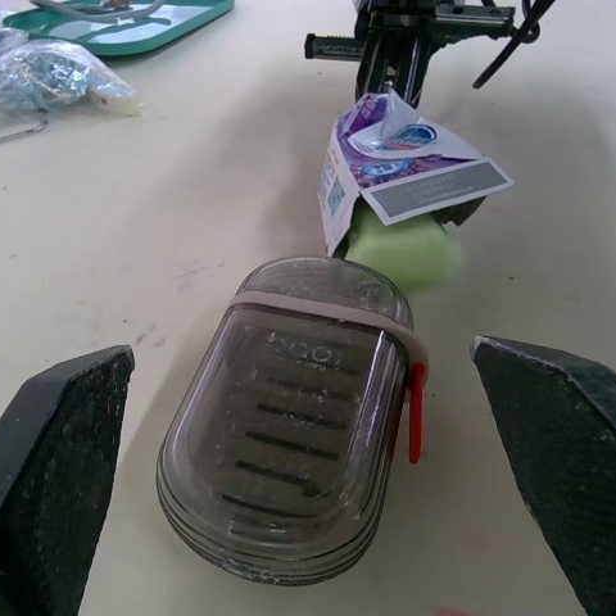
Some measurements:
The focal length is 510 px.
Input: If the lid were moved slightly leftward in the frame, would it get farther from the green soap bar in the image? Format: JSON
Output: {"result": "yes"}
Input: To decrease the gap between the green soap bar and the lid by moving only the green soap bar, do I sweep it left or right in the image? Format: JSON
Output: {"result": "left"}
Input: In a depth image where larger numbers mean farther from the camera, which would have the larger value, the lid or the green soap bar? Format: JSON
Output: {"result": "the green soap bar"}
Input: If the items were listed from top to bottom as they appear in the image, would the green soap bar come after the lid? Format: JSON
Output: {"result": "no"}
Input: If a horizontal line swept up the image from its bottom edge, which would it touch first, the lid or the green soap bar? Format: JSON
Output: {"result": "the lid"}
